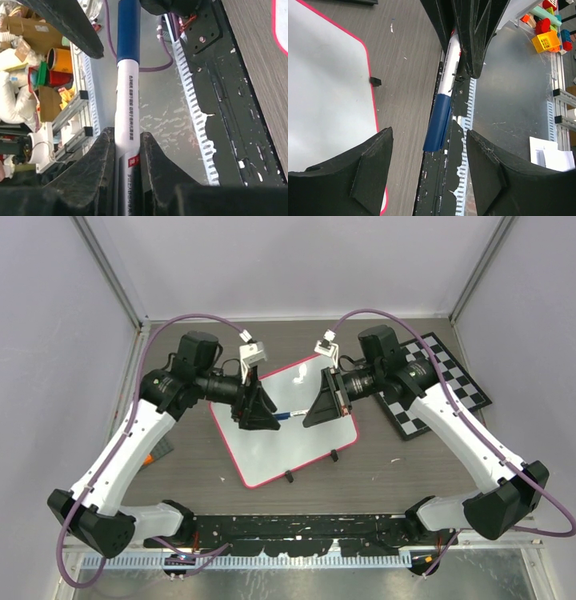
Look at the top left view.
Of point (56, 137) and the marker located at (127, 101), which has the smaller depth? The marker located at (127, 101)
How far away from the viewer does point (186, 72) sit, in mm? ~561 millimeters
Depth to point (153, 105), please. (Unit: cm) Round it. ~64 centimeters
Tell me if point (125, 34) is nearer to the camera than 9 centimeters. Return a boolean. False
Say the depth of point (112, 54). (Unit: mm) ~792 millimeters
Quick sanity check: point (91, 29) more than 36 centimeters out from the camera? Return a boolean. False
